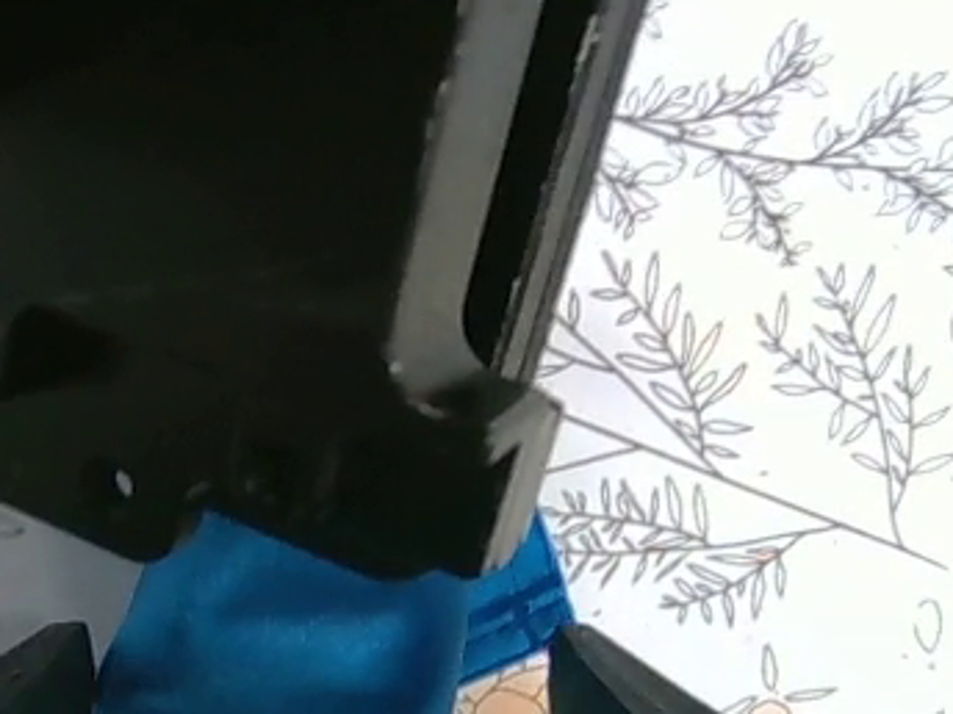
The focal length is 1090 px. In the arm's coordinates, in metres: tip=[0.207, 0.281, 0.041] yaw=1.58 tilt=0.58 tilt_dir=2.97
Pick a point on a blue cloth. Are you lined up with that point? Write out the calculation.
Blue cloth: pixel (278, 684)
Going straight down, the gripper lands at: (315, 644)
Offset right in the picture: about -0.005 m
Offset up in the picture: about 0.000 m
Picture right, in the arm's axes = (cos(yaw), sin(yaw)) = (cos(1.58), sin(1.58)) = (-0.009, 1.000)
Picture up, in the arm's axes = (-sin(yaw), cos(yaw)) = (-1.000, -0.009)
Move = offset right * picture right + offset up * picture up = -0.005 * (-0.009, 1.000) + 0.000 * (-1.000, -0.009) = (0.000, -0.005) m
Target = tip + move = (0.207, 0.281) + (0.000, -0.005) = (0.207, 0.276) m
Length of the move = sqrt(0.000^2 + (-0.005)^2) = 0.005 m
Lined up (within 0.02 m)? 0.005 < 0.02, so yes
